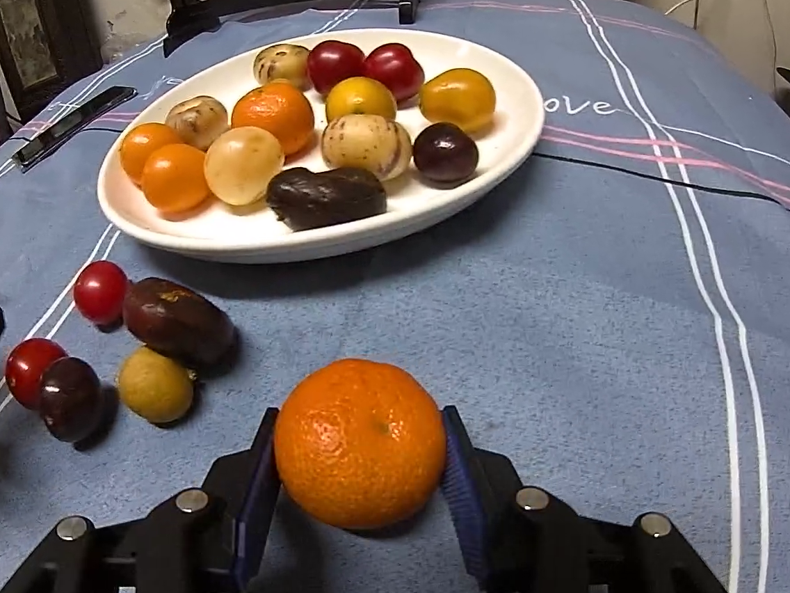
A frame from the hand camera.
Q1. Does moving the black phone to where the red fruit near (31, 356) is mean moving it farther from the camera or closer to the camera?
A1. Closer.

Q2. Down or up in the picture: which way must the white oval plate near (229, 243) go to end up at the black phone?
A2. Up.

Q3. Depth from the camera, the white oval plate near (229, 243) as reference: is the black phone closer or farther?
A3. Farther.

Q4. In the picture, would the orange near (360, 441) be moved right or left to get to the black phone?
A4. Left.

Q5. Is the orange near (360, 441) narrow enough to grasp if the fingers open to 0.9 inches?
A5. No.

